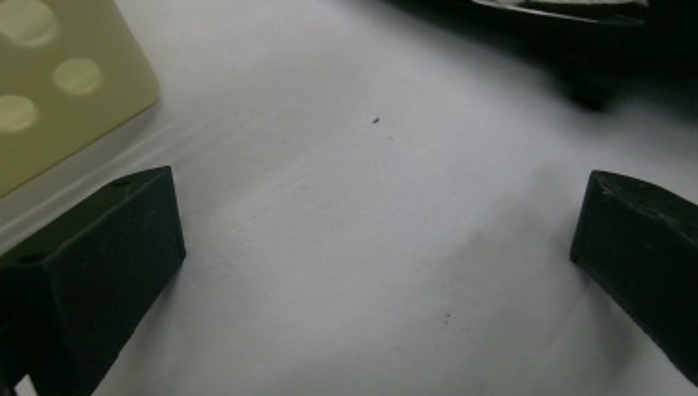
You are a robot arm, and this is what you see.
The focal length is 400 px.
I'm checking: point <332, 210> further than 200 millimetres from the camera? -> No
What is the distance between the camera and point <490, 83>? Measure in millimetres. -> That's 117 millimetres.
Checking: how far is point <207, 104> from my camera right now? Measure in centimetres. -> Maybe 11.3 centimetres.
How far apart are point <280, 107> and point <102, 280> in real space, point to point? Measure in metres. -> Straight line: 0.066 metres.
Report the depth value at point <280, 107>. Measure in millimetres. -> 112 millimetres, roughly.
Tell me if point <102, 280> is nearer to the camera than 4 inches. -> Yes
